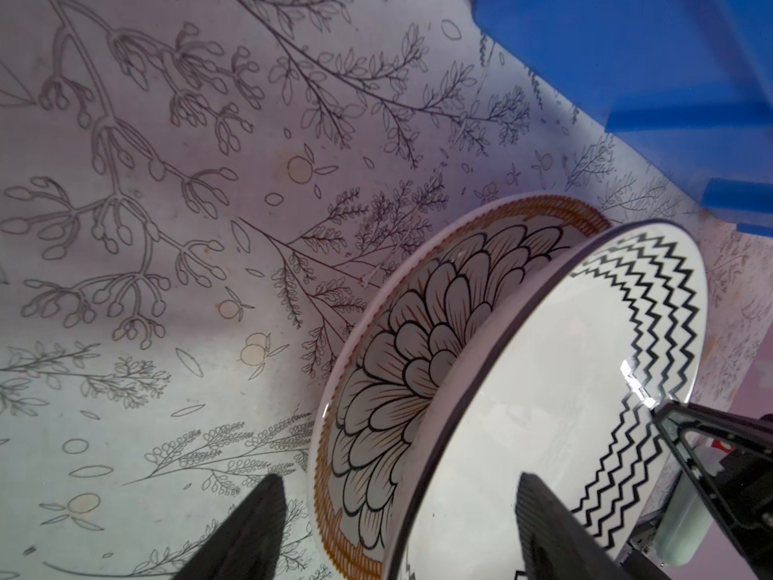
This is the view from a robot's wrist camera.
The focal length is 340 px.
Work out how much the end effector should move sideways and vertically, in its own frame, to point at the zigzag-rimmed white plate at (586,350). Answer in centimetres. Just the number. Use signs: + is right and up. 10.9, -2.9
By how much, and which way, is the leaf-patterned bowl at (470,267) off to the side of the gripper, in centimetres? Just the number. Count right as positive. 3.4
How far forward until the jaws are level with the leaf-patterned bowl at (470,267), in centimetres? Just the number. 9.4
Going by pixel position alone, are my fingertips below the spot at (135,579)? no
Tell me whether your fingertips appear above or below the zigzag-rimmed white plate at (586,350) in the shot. below
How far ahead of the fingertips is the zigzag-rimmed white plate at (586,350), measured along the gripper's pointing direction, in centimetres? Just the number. 10.3
